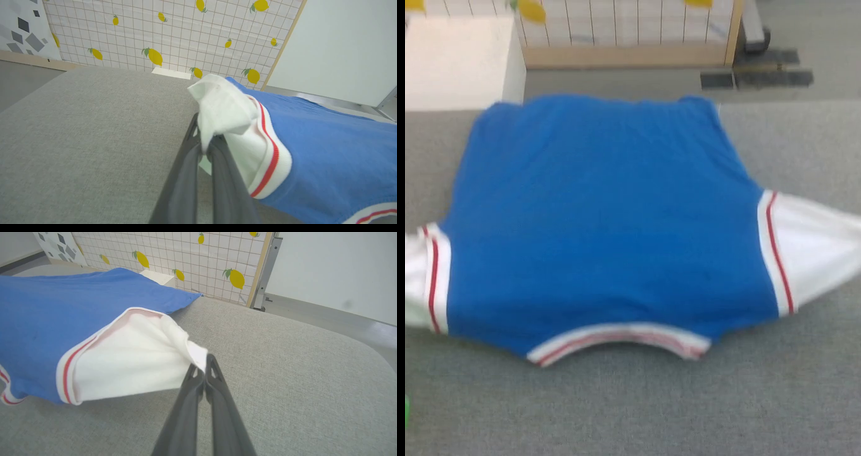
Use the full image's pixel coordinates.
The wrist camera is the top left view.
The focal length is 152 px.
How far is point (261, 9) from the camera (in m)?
0.710
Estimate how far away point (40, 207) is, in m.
0.141
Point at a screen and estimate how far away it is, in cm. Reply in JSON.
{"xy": [174, 30], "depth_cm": 78.4}
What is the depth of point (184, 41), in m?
0.814
